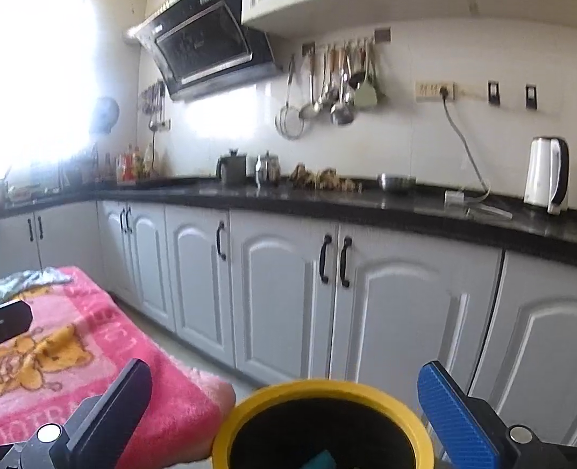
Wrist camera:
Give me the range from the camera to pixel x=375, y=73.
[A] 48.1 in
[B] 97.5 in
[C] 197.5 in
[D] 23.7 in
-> A
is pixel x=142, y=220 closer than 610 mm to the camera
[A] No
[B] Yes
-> A
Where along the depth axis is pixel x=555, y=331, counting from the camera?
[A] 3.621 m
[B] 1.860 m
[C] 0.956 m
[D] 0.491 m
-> D
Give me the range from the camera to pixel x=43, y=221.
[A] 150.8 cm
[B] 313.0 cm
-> A
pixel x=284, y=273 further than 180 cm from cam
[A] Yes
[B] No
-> B
